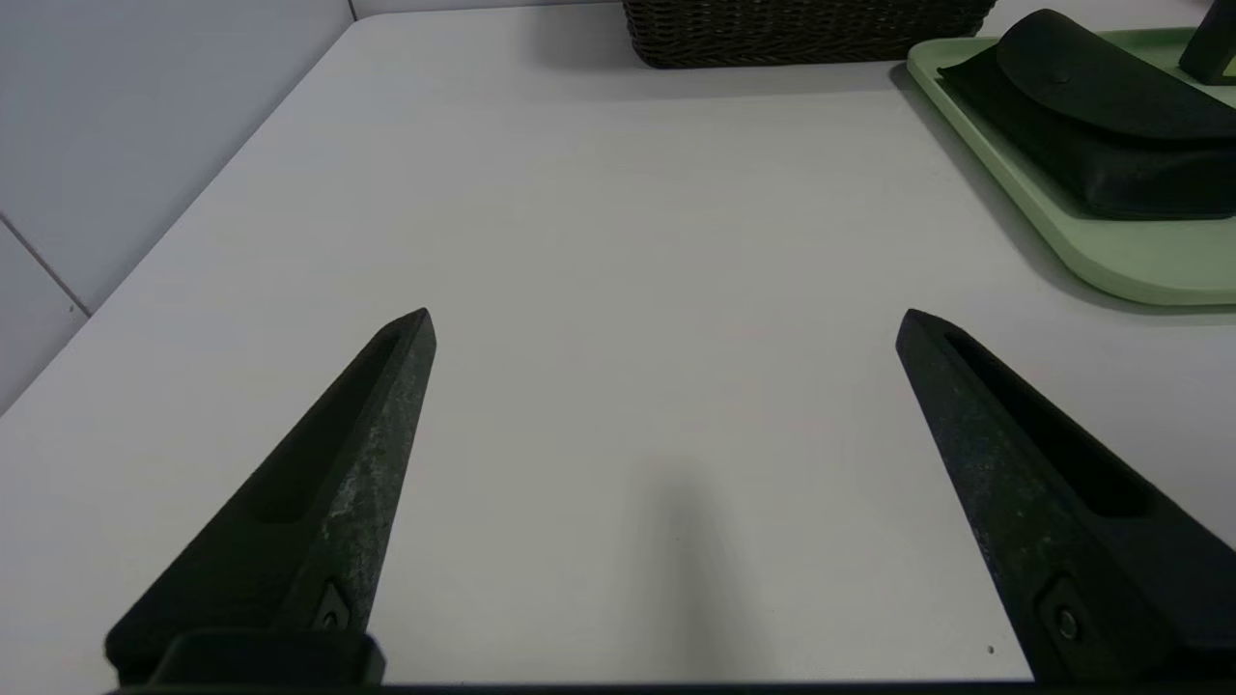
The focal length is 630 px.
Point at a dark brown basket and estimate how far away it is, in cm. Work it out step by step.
Position in the image: (688, 32)
Edges: (630, 33), (973, 33)
Size in the image = 973 − 630 = 343 px
True size ≈ 23.0 cm
Depth = focal length × true size ÷ size in the image = 630 × 23.0 ÷ 343 = 42.2 cm
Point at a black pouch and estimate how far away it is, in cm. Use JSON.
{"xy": [1126, 133], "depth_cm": 27.9}
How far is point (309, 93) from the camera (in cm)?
44.4
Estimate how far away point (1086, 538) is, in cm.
7.2
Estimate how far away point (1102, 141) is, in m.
0.29
